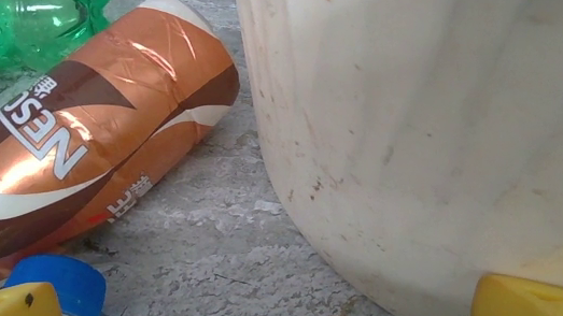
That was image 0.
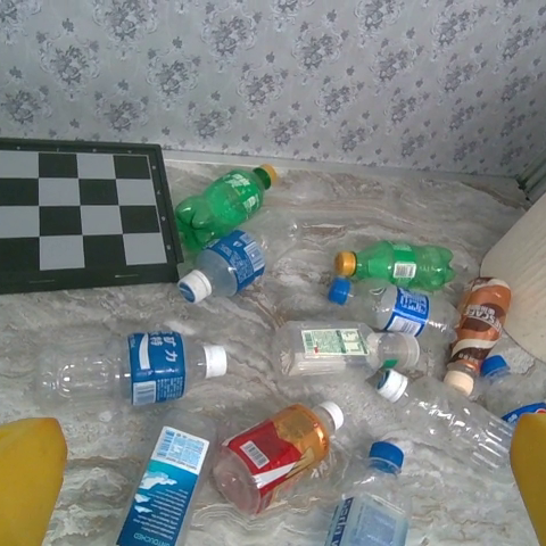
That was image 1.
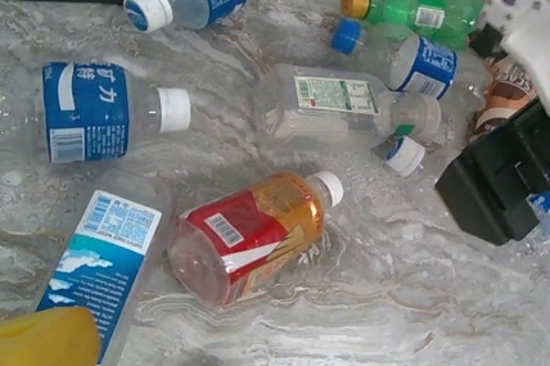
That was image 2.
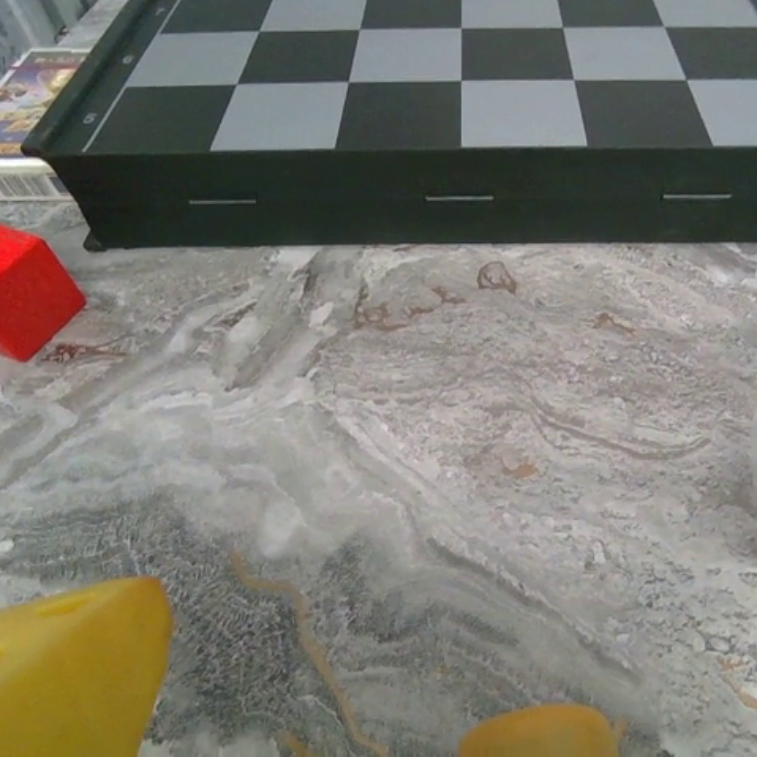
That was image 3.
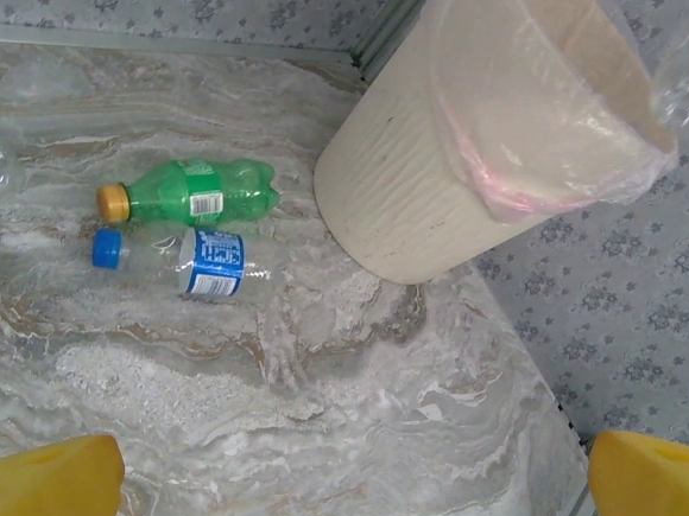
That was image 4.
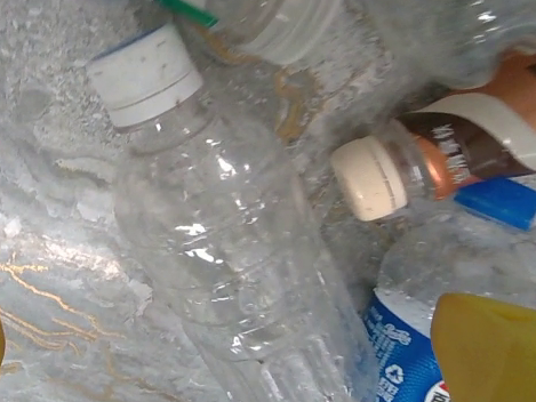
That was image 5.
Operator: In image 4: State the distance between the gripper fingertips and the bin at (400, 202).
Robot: 395 millimetres.
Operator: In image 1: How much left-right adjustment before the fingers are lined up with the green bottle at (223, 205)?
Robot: 72 millimetres to the left.
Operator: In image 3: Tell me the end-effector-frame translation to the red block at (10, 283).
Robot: 140 millimetres to the left, then 18 millimetres up, then 108 millimetres forward.
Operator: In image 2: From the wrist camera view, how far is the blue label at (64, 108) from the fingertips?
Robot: 266 millimetres.
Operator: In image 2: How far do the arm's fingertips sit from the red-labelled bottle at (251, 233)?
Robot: 227 millimetres.
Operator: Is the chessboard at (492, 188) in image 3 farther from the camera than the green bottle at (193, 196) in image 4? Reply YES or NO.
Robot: NO.
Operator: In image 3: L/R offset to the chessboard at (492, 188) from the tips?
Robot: 5 millimetres to the right.
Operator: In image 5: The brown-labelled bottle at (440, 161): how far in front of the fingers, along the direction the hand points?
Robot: 78 millimetres.
